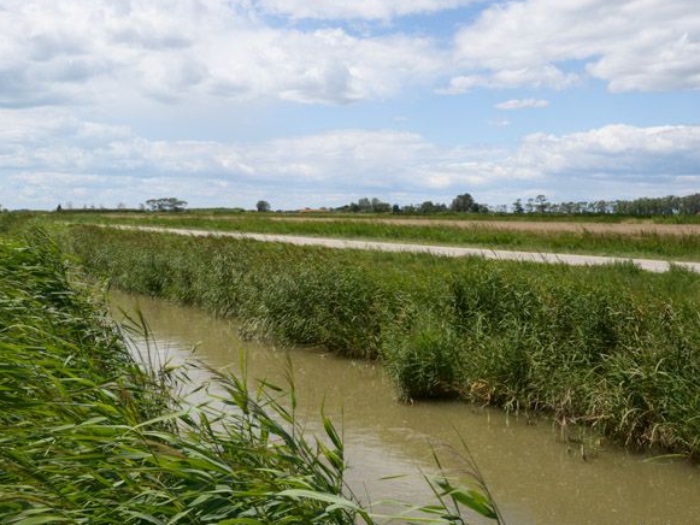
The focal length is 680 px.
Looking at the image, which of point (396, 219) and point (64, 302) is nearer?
point (64, 302)

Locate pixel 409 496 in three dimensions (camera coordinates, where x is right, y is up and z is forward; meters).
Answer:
(0.56, -2.25, 6.53)

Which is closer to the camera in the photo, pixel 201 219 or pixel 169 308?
pixel 169 308

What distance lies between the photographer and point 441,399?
9.98 m

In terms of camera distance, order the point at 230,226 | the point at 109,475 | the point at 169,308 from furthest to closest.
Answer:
1. the point at 230,226
2. the point at 169,308
3. the point at 109,475

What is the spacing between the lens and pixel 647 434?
798 cm

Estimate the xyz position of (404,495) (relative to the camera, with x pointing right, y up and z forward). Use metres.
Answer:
(0.52, -2.24, 6.54)

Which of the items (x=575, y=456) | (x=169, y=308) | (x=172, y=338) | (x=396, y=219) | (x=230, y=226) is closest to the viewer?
(x=575, y=456)

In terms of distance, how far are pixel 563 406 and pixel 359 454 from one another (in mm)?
2707

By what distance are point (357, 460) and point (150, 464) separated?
177 inches

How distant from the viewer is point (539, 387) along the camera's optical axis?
905 centimetres

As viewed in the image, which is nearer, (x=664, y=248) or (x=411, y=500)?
(x=411, y=500)

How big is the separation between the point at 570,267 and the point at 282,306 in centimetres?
580

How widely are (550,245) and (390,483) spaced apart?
20.3m

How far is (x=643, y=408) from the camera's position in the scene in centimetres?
815

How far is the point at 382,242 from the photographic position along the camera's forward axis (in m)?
28.1

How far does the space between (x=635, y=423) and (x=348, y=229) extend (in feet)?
102

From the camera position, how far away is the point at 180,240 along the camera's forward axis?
77.1ft

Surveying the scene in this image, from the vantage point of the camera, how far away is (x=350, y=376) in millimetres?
11461

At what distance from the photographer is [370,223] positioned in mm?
44006

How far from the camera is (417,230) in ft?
113

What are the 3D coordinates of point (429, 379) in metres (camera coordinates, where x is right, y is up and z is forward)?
(1.13, -1.69, 9.86)

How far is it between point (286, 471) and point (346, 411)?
601cm
